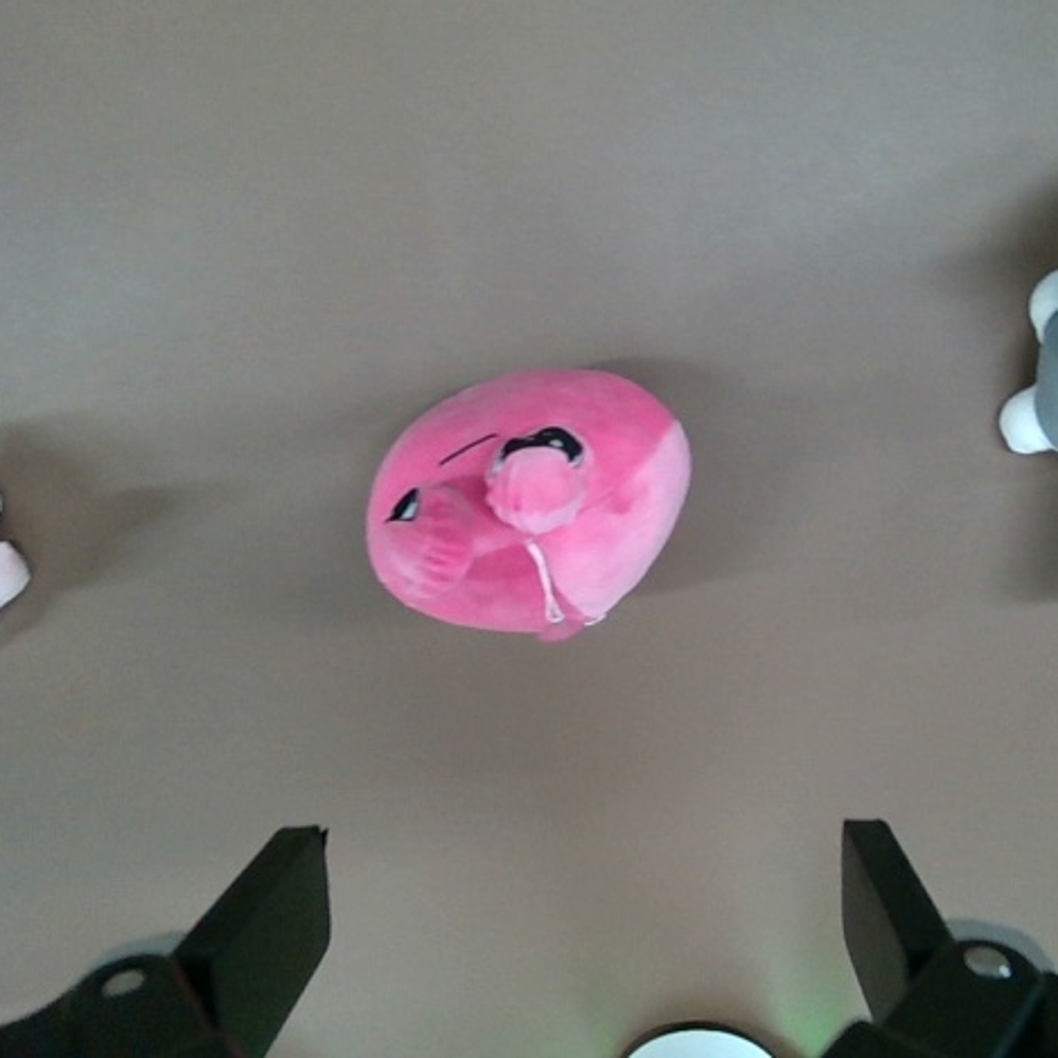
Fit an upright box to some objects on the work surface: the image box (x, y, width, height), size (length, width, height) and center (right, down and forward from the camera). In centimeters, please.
pink plush toy: [365, 370, 325, 271], [14.9, 13.6, 19.7], [1.4, -1.7, 48.0] cm

